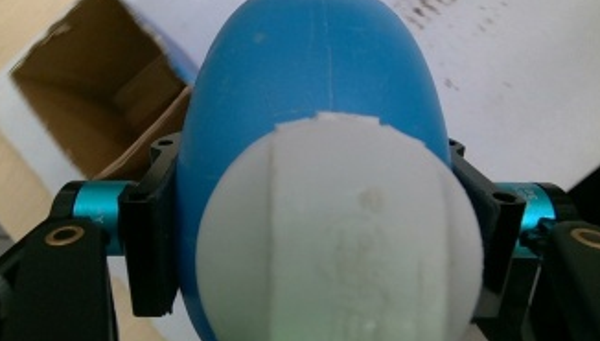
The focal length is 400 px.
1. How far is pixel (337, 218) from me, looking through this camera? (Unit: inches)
approximately 2.3 in
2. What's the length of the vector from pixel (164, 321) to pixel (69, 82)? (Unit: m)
approximately 0.277 m
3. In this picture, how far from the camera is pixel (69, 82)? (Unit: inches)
approximately 12.9 in
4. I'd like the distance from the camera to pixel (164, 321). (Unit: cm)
approximately 44.4 cm
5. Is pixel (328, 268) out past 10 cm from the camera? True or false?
false
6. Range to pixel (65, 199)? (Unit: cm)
approximately 7.9 cm
